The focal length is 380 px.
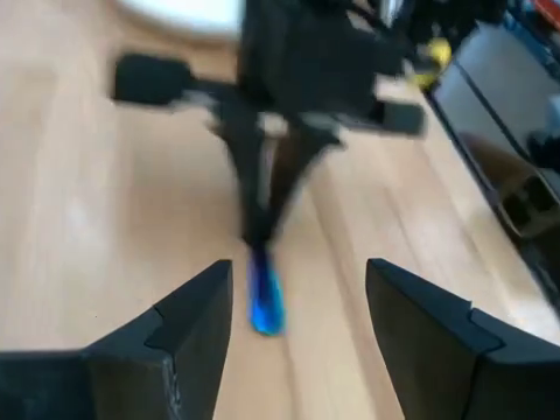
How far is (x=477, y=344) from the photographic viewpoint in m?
0.061

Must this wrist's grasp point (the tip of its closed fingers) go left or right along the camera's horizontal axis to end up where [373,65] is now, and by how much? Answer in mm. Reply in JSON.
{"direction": "right", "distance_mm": 36}

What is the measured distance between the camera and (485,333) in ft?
0.214

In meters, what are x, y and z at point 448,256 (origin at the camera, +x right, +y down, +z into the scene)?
(0.132, 0.036, 0.299)

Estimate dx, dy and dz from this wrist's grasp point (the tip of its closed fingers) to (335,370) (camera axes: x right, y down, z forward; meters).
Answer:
(0.025, 0.071, 0.105)

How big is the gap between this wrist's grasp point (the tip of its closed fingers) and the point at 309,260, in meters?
0.147

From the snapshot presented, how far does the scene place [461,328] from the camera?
2.62 inches

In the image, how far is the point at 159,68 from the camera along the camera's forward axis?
19.2cm

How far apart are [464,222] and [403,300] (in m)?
0.281

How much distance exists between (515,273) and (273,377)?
22.7cm

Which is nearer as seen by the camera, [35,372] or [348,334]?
[35,372]

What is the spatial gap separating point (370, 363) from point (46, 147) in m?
0.247

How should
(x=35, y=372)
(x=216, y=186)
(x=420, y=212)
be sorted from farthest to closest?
(x=420, y=212), (x=216, y=186), (x=35, y=372)

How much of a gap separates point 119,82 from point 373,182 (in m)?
0.216

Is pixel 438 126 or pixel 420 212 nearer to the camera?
pixel 420 212

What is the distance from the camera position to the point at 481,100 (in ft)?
7.562

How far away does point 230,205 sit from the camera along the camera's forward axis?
0.262m

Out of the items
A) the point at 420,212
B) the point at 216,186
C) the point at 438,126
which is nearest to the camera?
the point at 216,186

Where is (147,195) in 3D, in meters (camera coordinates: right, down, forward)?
(-0.087, -0.010, 0.246)

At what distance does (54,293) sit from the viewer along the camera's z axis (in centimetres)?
19.1

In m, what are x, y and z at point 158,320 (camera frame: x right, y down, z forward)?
(-0.022, 0.020, 0.067)

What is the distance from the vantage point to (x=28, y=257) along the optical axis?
0.198m

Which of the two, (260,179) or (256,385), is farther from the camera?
(260,179)

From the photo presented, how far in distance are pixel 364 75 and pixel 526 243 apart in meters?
0.248

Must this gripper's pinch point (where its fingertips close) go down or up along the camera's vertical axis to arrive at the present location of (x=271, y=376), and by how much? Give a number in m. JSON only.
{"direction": "down", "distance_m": 0.069}

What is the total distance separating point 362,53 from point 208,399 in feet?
0.493

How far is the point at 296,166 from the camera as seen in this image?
233mm
